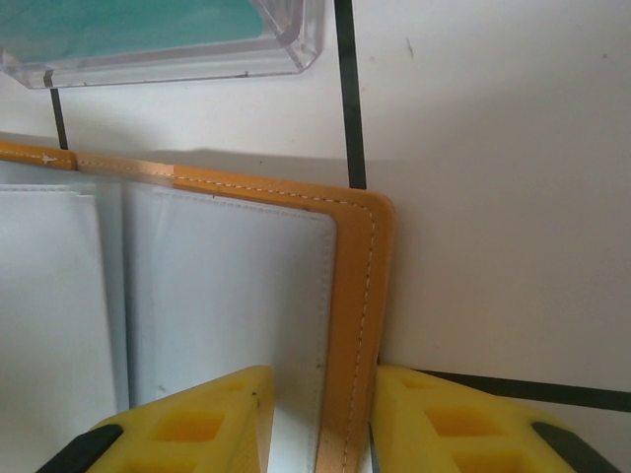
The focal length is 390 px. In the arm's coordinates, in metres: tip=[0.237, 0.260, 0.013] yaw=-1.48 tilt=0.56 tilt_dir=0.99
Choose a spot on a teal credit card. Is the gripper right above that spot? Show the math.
Teal credit card: at (40, 30)
Going straight down, the gripper lands at: (323, 384)
Offset right in the picture ≈ -0.069 m
Offset up in the picture ≈ 0.089 m
Picture right, in the arm's axes = (cos(yaw), sin(yaw)) = (cos(-1.48), sin(-1.48)) = (0.091, -0.996)
Picture up, in the arm's axes = (-sin(yaw), cos(yaw)) = (0.996, 0.091)
Move = offset right · picture right + offset up · picture up = -0.069 · (0.091, -0.996) + 0.089 · (0.996, 0.091) = (0.082, 0.077) m
Target = tip + move = (0.237, 0.260) + (0.082, 0.077) = (0.319, 0.337) m
Length of the move = √(0.082² + 0.077²) = 0.112 m
Lined up (within 0.02 m)? 0.112 ≥ 0.02, so no
